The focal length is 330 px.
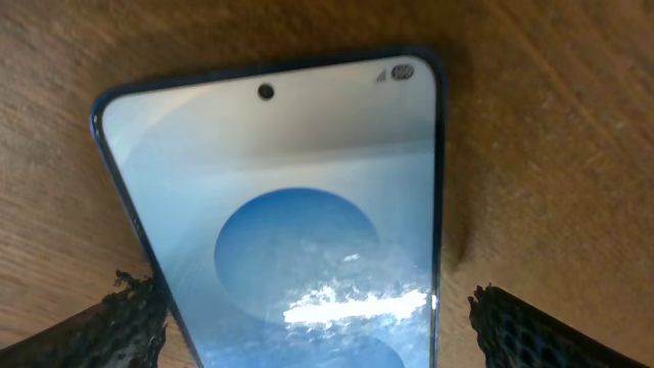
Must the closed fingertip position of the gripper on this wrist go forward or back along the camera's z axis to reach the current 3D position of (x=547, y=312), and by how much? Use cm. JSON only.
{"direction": "forward", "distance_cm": 2.5}

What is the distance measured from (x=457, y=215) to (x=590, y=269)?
0.192 feet

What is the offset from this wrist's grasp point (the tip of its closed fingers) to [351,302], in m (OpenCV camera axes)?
(0.008, 0.001, 0.002)

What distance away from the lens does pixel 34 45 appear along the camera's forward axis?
2.78 inches

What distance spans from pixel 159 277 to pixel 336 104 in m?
0.069

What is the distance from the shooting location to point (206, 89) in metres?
0.072

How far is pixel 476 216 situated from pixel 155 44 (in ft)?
0.315

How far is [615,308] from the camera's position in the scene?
0.405 ft

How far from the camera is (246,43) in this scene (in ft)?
0.244

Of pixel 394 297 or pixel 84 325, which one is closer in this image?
pixel 84 325

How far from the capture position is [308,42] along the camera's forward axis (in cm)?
7.5

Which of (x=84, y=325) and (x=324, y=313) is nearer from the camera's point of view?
(x=84, y=325)

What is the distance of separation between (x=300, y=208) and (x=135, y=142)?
41 mm

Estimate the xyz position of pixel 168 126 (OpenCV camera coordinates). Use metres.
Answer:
(-0.036, -0.013, 0.075)

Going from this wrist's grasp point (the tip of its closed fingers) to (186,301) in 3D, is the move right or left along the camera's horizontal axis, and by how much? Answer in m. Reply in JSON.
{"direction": "left", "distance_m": 0.040}

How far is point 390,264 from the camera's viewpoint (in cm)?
9.3

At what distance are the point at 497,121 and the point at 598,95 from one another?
0.094 ft

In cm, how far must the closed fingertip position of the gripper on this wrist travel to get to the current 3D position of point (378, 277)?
1.7

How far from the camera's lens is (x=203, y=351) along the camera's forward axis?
0.346ft

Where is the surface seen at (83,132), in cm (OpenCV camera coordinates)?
(-5.9, -1.3, 7.9)

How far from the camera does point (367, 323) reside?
0.102 meters

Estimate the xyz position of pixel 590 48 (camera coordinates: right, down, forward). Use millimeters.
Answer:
(66, -34, 82)

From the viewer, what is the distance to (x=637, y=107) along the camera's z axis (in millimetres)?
90

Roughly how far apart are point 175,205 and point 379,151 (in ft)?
0.172

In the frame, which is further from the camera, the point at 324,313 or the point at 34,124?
the point at 324,313
